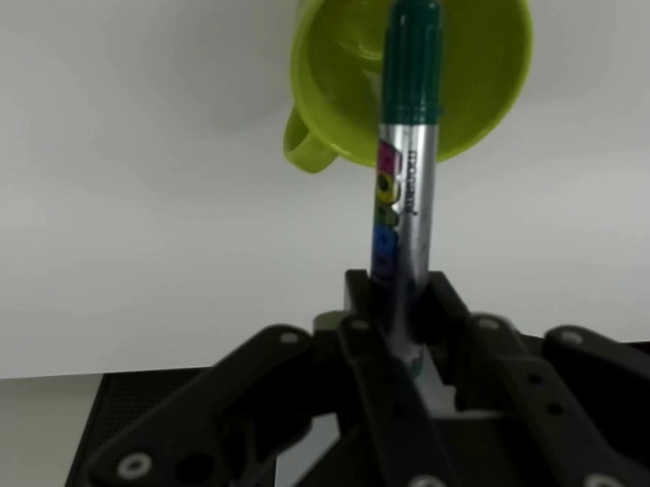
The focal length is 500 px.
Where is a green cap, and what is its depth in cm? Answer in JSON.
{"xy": [416, 22], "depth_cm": 13.2}
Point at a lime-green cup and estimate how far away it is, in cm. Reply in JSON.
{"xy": [331, 130], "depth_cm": 20.9}
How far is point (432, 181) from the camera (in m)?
0.146
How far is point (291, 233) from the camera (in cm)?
38.3
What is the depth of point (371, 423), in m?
0.085
